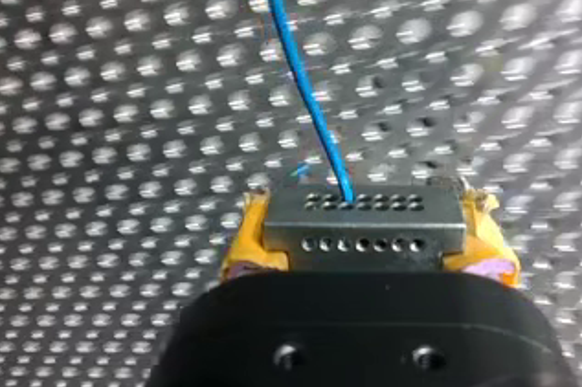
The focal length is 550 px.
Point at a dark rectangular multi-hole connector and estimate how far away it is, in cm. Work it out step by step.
Location: (391, 232)
Opposite edges: (265, 228), (465, 228)
Apparent size = 465 - 265 = 200 px
True size ≈ 4.3 cm
Depth = focal length * true size / apparent size = 550 * 4.3 / 200 = 11.8 cm
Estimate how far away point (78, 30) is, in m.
0.252
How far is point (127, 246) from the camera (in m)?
0.300
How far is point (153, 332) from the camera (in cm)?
32.6
